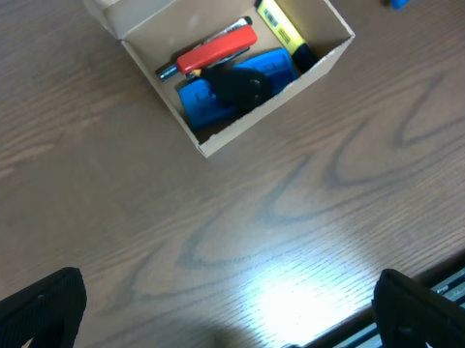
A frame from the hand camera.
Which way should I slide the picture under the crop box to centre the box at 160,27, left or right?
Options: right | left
right
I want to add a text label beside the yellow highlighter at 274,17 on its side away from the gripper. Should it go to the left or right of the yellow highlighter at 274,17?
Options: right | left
right
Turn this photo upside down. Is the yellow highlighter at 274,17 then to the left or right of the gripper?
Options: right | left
left
